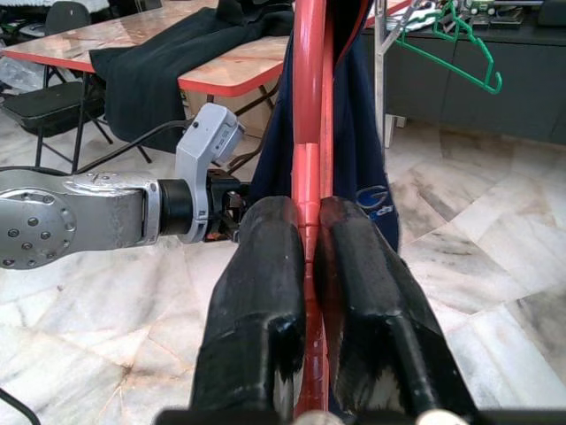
dist point x=203, y=74 to point x=546, y=19 (cm): 110.3
farther object (point x=546, y=19 | point x=203, y=74): point x=546, y=19
sensor-to-point x=536, y=280 distance (cm): 98.3
estimated depth of point x=532, y=50 (cm): 103.3
point x=246, y=224 distance from lens (cm): 8.4
camera range gap point x=7, y=240 over point x=295, y=149 (cm): 12.0
Distance (point x=536, y=280, point x=7, y=240) (cm): 117.8
line length point x=246, y=224 to point x=532, y=50 (cm): 128.9
